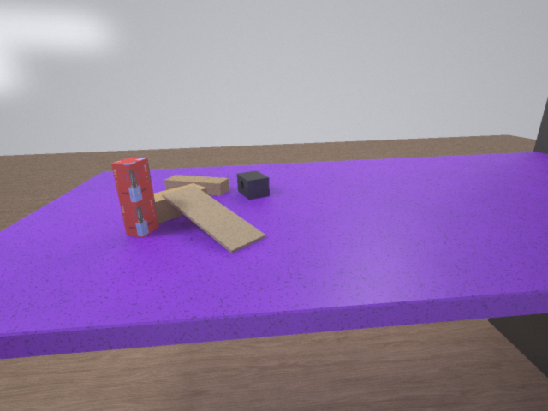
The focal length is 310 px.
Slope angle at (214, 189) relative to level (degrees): 90 degrees
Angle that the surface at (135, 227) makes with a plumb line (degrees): 0 degrees
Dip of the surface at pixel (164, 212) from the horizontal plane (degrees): 90 degrees
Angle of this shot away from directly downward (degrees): 69 degrees
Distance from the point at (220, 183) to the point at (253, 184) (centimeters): 7.3 centimetres
